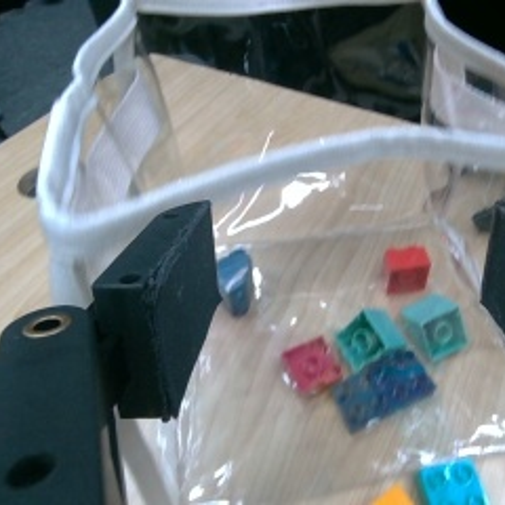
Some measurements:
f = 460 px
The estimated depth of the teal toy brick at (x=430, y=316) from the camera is 30.8 cm.
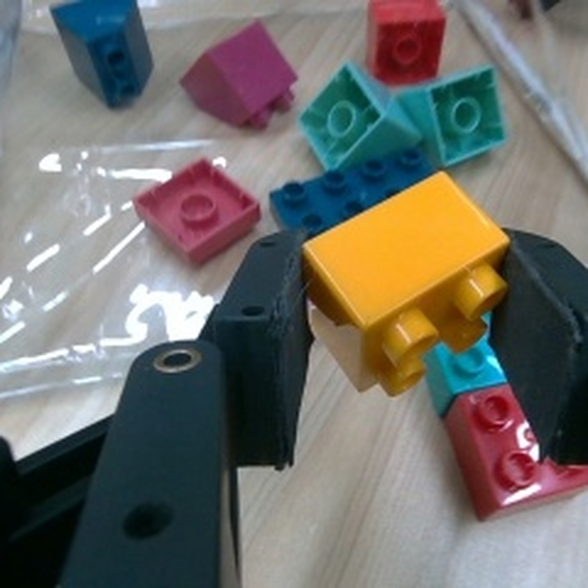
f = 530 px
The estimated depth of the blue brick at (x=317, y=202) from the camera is 19.6 cm.
